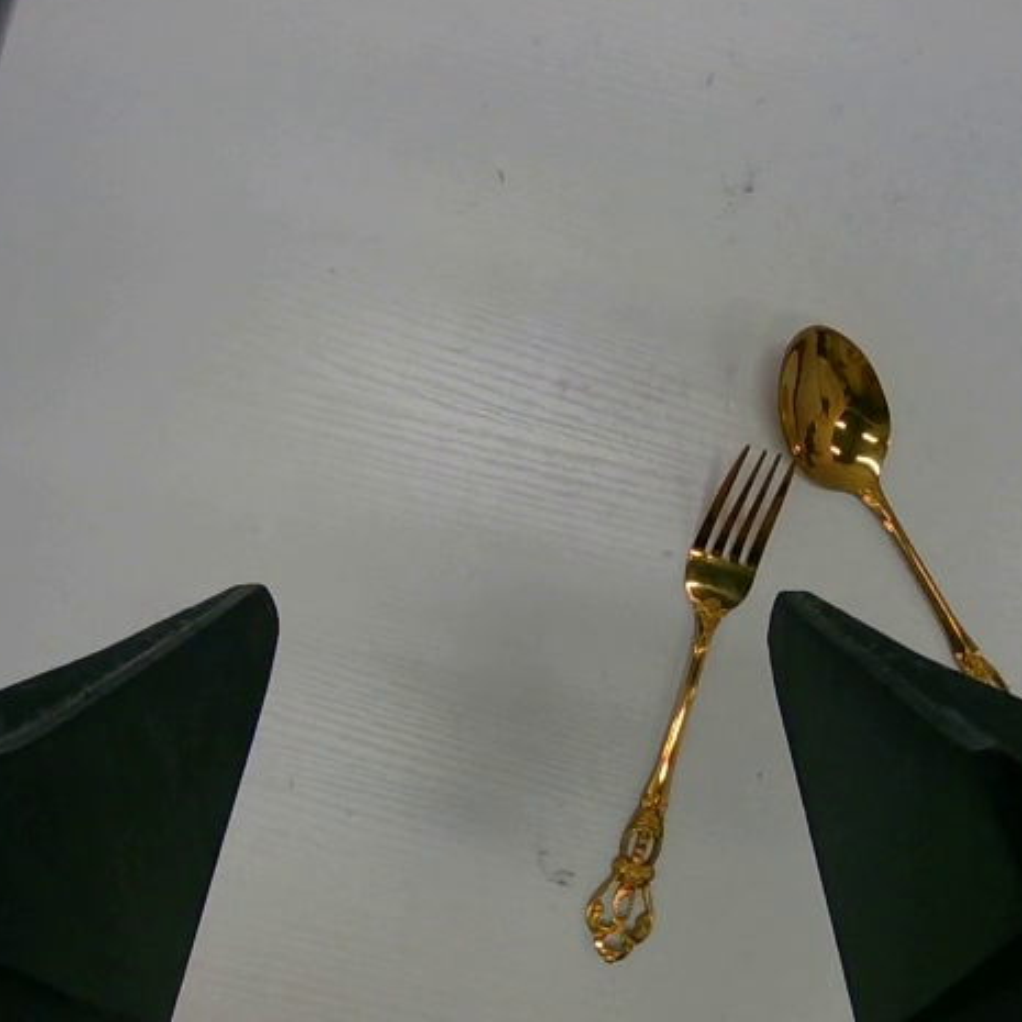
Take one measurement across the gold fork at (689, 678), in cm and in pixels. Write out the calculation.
Physical span ≈ 20.1 cm
Opposite edges: (602, 959), (759, 456)
Apparent span = √((759 - 602)² + (959 - 456)²) = 527 px
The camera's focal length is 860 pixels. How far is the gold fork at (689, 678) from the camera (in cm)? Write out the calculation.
Distance from the camera = focal length · physical span / apparent span = 860 · 20.1 / 527 = 32.8 cm
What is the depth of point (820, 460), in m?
0.316
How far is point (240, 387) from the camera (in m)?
0.325
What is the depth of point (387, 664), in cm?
32.5
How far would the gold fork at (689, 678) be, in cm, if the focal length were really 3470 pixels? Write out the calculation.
Distance from the camera = focal length · physical span / apparent span = 3470 · 20.1 / 527 = 132.3 cm
